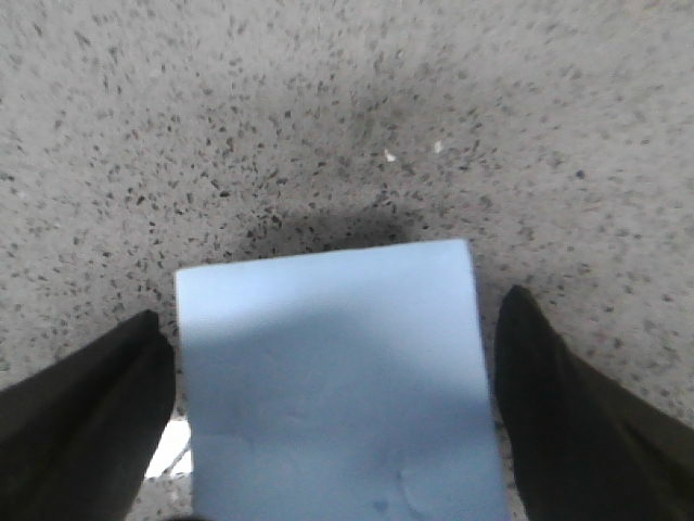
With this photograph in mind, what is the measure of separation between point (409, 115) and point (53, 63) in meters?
0.113

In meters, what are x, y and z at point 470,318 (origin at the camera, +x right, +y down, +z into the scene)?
(0.024, 0.016, 0.104)

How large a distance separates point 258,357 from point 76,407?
34mm

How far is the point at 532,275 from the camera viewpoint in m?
0.165

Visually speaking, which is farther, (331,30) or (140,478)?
(331,30)

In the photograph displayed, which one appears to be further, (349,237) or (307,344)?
(349,237)

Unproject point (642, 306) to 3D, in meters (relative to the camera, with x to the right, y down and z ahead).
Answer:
(0.091, 0.022, 0.165)

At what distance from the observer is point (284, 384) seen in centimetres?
10.2

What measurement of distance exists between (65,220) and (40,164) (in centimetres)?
1.9

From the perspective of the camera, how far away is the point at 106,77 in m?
0.169

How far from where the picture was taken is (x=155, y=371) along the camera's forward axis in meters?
0.098

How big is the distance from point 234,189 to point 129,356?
0.083m

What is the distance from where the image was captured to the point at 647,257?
167 mm

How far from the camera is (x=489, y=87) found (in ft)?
0.565

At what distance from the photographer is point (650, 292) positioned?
0.166m

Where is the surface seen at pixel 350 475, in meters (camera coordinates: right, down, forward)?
(0.001, 0.045, 0.100)

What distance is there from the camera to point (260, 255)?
16.3cm

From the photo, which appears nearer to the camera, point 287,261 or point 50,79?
point 287,261

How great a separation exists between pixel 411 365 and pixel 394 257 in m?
0.021

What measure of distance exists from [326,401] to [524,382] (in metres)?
0.037

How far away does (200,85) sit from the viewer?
0.169m
